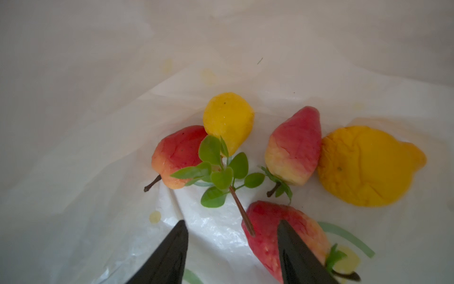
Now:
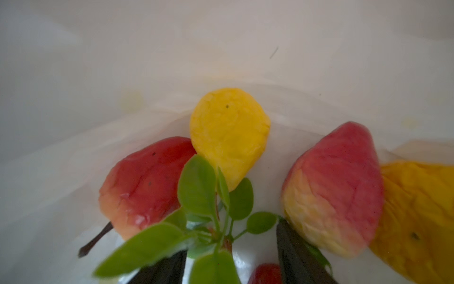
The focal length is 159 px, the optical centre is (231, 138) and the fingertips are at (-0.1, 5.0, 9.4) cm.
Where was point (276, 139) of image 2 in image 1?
[263, 124]
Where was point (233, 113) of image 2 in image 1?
[228, 107]
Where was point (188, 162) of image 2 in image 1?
[203, 139]
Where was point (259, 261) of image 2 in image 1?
[252, 203]
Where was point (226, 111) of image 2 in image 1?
[224, 105]
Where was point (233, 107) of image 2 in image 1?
[228, 103]
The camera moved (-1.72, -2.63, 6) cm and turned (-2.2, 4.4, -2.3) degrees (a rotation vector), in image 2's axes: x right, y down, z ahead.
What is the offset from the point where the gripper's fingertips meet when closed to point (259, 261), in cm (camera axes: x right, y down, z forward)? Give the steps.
Same point in image 1: (252, 203)
Lens distortion: small
With the camera's turn undone = (252, 203) rotated by (2.2, -4.4, 2.3) degrees = (237, 196)
Disparity in y = 196 − 261 = -65 px
Pixels from centre = 196 − 138 = 58 px
Depth = (focal length × move down − pixels from centre × move ahead) / disparity = (159 × (-2.63) − 58 × 6) / (-65) = (-418.17 − 348) / (-65) = -766.17 / (-65) = 11.8 cm
Right of the camera ≈ 2.0 cm
Down from the camera ≈ 8.6 cm
Offset = (right, down, depth) − fingertips = (2.0, 8.6, 11.8) − (-0.1, 5.0, 9.4) = (2.1, 3.6, 2.4) cm
Between the fingers? no
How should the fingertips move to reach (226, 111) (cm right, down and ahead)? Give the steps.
Same point in image 1: (224, 105)
Lens distortion: small, but non-square pixels can throw off triangulation
Depth ≈ 10.3 cm
Right of the camera ≈ -0.3 cm
Down from the camera ≈ -1.6 cm
Offset = (right, down, depth) − fingertips = (-0.3, -1.6, 10.3) − (-0.1, 5.0, 9.4) = (-0.2, -6.6, 0.9) cm
Between the fingers? no
